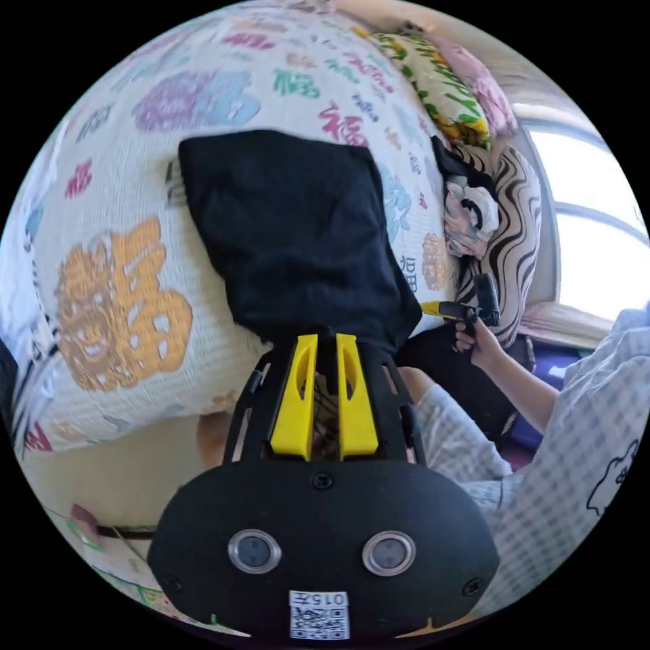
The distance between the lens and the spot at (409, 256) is 45.7 cm.
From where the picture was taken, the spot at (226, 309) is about 22.4 cm away.
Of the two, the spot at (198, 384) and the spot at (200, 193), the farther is the spot at (198, 384).
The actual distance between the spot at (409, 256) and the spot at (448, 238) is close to 33.9 cm.
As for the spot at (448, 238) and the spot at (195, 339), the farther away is the spot at (448, 238).
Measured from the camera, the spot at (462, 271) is 73.1 cm away.
